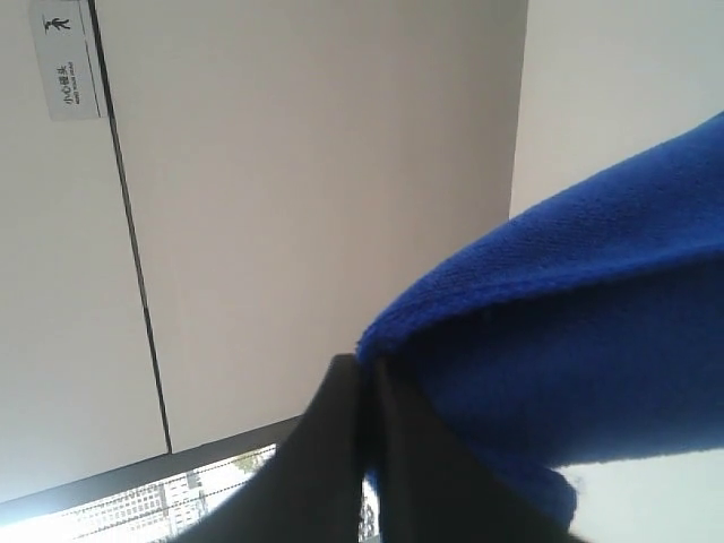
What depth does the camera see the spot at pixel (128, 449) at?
35.6 in
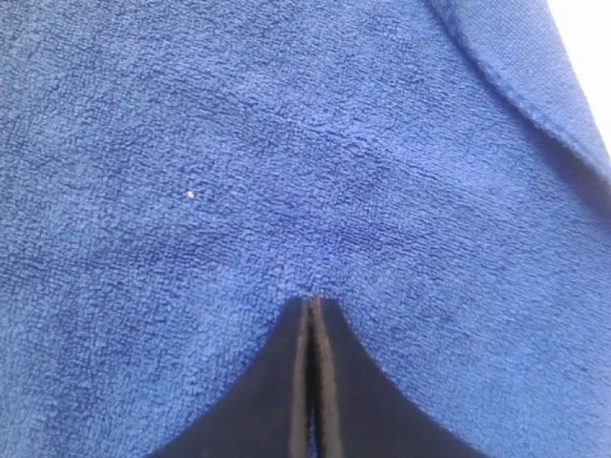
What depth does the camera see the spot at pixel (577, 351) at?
5.5 in
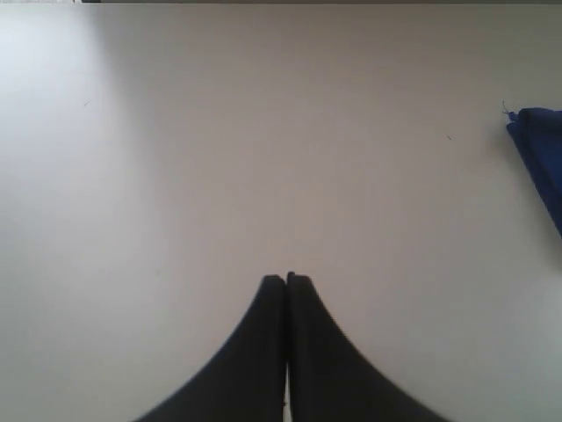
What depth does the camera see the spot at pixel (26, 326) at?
9.7 in
